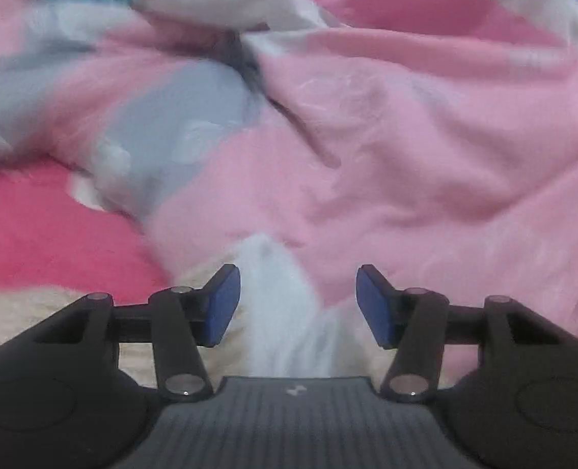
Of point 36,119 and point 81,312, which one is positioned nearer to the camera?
point 81,312

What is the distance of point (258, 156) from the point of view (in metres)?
0.321

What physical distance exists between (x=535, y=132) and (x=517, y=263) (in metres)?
0.099

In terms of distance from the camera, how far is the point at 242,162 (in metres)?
0.319

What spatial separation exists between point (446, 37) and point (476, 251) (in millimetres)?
181

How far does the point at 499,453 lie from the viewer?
4.0cm

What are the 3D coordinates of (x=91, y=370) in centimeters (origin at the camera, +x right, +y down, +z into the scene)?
(-3.6, 2.6, 6.0)

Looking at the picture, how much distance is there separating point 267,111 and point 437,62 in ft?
0.542

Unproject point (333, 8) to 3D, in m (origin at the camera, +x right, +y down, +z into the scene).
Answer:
(0.041, -0.211, 0.308)

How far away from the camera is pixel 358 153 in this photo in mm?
285

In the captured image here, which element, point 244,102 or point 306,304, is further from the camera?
point 244,102

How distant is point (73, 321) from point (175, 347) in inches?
1.16

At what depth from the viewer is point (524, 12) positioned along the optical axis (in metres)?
0.236

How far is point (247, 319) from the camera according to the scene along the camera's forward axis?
23.1 cm

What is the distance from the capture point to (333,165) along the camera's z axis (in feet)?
0.988

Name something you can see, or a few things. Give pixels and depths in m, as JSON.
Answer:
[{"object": "rumpled pink quilt", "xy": [417, 136], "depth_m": 0.257}]

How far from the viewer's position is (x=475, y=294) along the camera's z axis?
0.206 metres

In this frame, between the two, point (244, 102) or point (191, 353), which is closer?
point (191, 353)
